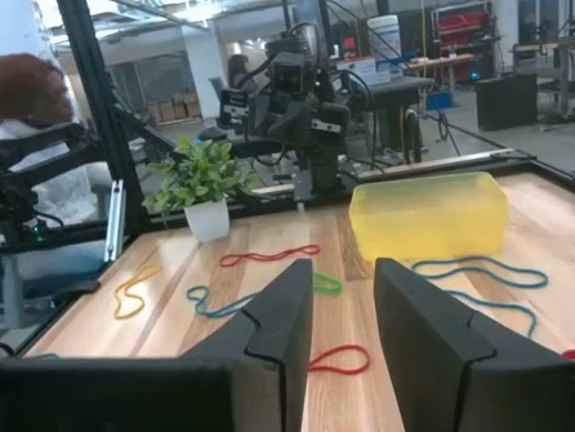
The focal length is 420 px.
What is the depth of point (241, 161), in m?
0.691
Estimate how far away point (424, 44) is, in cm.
415.4
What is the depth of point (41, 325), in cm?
51.7
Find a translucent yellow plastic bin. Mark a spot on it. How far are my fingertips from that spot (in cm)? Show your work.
Where the fingertips would meet: pixel (344, 274), depth: about 10.9 cm
Translucent yellow plastic bin: pixel (424, 218), depth: about 49.4 cm
Ahead = object depth - fingertip depth = 49.4 - 10.9 = 38.5 cm
Right of the fingertips: about 13.1 cm
Down from the fingertips: about -0.1 cm
Straight-line distance = sqrt(ahead^2 + right^2 + down^2) = sqrt(38.5^2 + 13.1^2 + (-0.1)^2) = 40.7 cm
